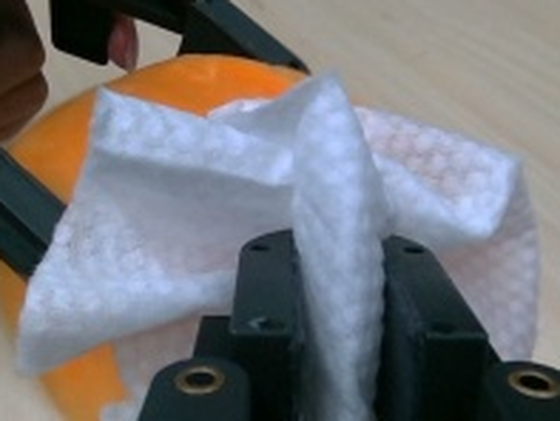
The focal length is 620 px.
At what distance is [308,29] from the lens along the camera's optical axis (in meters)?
0.37

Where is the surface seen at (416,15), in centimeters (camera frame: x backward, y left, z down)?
(-38.1, -8.3, -11.8)

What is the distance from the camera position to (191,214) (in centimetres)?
10.3

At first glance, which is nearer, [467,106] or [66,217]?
[66,217]

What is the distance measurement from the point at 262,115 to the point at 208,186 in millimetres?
15

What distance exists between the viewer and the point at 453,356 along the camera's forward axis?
0.229 ft

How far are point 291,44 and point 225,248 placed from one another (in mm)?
277

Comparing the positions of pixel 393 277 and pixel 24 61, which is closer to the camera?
pixel 393 277

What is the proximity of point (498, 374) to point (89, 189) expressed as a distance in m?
0.07

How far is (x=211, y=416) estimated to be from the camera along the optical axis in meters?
0.06

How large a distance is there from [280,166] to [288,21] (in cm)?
30.4

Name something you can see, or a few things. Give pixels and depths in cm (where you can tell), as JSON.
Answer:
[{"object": "wipe", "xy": [336, 209], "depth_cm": 8.8}, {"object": "orange toy", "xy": [58, 143]}]

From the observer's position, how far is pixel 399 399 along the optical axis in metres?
0.08

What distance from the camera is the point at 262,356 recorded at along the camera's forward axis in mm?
70

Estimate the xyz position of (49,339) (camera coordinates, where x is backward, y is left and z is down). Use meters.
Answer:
(-0.099, 0.037, 0.021)

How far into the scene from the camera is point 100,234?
4.12 inches

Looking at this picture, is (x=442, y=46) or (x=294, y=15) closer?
(x=442, y=46)

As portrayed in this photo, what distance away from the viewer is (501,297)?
0.12 meters
